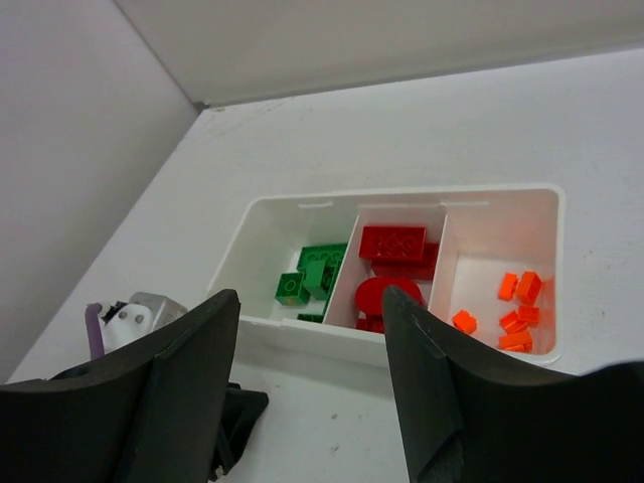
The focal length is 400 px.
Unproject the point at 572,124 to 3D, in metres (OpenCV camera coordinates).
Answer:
(0.274, -0.132, 0.433)

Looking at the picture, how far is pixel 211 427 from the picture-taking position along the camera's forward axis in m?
0.11

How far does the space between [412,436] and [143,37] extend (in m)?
0.92

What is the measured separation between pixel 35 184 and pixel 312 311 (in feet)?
1.83

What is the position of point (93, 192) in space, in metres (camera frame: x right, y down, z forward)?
(-0.437, -0.098, 0.746)

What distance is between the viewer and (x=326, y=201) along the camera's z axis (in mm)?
399

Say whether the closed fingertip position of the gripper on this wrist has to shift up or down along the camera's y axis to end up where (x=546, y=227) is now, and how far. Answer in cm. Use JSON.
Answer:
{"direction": "up", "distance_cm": 3.2}

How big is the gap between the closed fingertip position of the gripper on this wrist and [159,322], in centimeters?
17.0

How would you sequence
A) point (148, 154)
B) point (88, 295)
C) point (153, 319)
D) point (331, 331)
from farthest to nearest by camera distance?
1. point (148, 154)
2. point (88, 295)
3. point (331, 331)
4. point (153, 319)

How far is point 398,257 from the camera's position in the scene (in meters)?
0.37

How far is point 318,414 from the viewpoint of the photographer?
0.36 meters

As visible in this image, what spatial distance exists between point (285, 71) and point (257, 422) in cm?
59.2

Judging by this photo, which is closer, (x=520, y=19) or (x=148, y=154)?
(x=520, y=19)

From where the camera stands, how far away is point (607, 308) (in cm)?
31.6

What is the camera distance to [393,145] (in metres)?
0.53

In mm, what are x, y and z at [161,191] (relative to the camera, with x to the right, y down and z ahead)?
(-297, -96, 724)

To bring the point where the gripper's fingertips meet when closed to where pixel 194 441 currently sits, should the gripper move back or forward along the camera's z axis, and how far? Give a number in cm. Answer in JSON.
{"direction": "back", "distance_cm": 5.0}

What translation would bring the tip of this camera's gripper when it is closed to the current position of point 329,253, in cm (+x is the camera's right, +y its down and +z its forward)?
(1.2, -0.9, 30.5)

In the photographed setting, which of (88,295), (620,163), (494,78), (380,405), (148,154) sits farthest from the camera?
(148,154)

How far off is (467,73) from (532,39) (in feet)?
0.29

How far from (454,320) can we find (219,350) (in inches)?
10.42

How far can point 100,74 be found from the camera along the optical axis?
0.74 metres

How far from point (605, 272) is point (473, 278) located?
4.16 inches

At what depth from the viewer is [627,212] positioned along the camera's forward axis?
35.4cm

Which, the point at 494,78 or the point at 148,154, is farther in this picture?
the point at 148,154

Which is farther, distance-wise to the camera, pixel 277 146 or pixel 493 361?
pixel 277 146

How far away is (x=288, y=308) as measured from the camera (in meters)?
0.45
